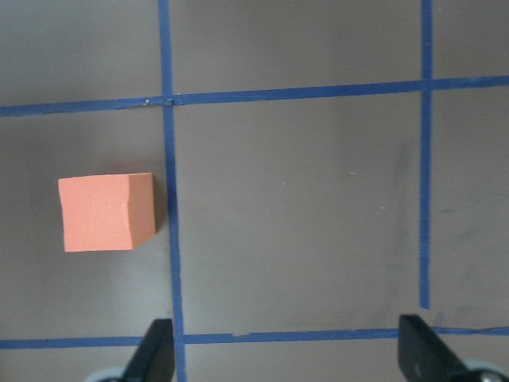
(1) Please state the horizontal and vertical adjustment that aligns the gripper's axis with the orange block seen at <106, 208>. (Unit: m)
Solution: left 0.136; up 0.029
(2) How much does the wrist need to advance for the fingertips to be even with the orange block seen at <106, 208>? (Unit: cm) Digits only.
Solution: 14.5
